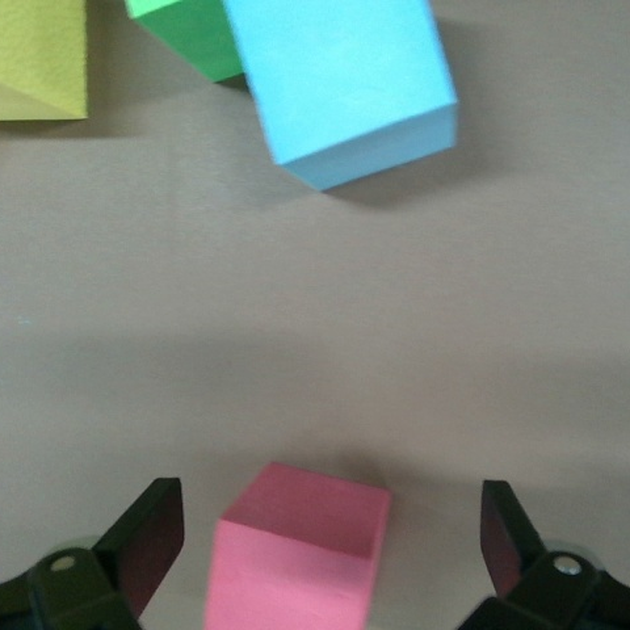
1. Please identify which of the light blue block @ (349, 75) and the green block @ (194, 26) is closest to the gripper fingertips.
That's the light blue block.
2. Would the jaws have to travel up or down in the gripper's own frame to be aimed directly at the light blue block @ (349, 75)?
You'd move up.
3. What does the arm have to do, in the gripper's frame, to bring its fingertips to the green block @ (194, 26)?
The gripper should go 0.051 m to the left, 0.167 m up and 0.034 m forward.
